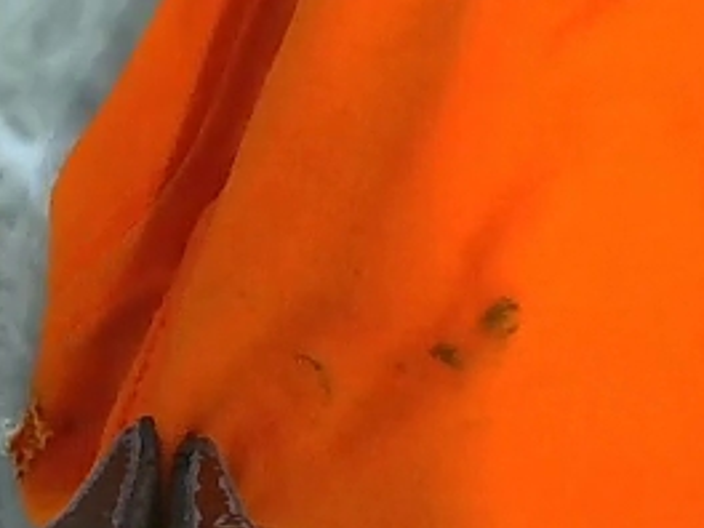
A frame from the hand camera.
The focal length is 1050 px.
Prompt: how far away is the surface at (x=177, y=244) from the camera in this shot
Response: 6.9 inches

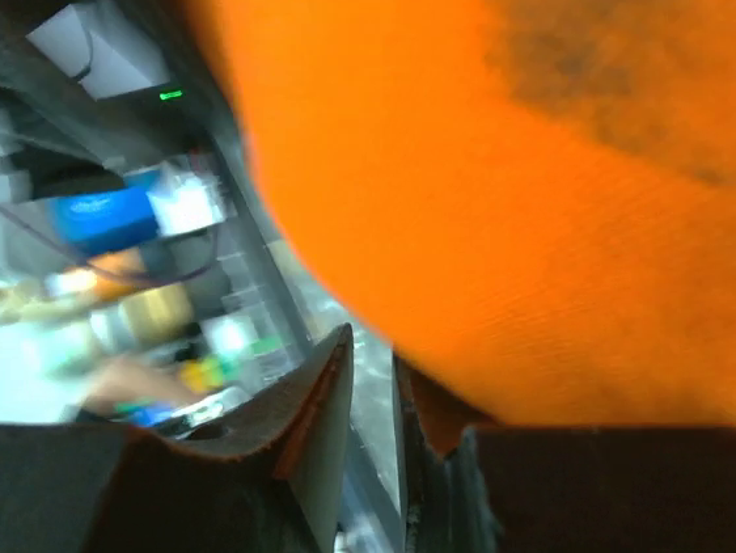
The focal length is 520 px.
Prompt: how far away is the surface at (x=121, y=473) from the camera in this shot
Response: 1.3 inches

